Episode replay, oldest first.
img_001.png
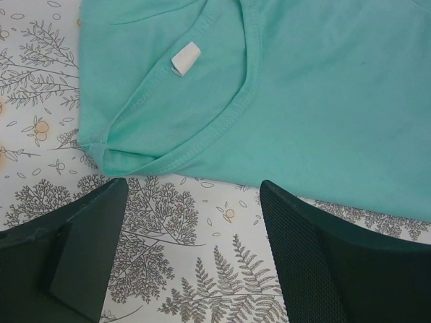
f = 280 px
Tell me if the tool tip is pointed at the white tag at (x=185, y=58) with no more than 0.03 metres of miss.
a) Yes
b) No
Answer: a) Yes
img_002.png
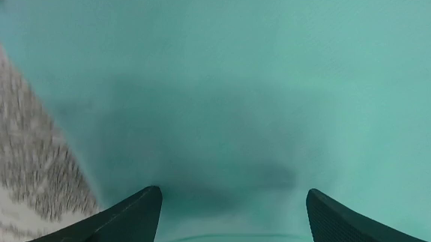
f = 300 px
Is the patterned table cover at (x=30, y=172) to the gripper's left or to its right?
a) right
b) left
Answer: b) left
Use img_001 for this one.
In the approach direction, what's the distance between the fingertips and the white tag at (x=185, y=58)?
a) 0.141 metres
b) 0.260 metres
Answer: a) 0.141 metres
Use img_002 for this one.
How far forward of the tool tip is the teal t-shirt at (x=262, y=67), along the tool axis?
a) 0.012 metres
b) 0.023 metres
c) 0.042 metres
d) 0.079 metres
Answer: c) 0.042 metres
